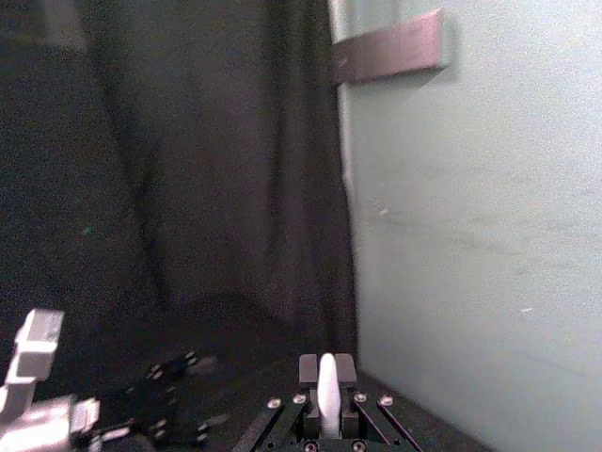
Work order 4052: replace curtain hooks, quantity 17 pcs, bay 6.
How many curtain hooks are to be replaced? The work order calls for 17 curtain hooks to be replaced.
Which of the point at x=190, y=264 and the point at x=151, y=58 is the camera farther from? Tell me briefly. Probably the point at x=190, y=264.
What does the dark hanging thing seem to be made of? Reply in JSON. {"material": "fabric"}
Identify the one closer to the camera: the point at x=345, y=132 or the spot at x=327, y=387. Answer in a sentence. Pretty sure it's the spot at x=327, y=387.
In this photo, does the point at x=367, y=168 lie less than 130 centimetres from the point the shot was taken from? yep
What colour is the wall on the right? Pale grey-blue
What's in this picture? A robot gripper holds a slim whitish object at the bottom, with a dark curtain behind it, a pale wall on the right and other mechanical parts at the lower left.
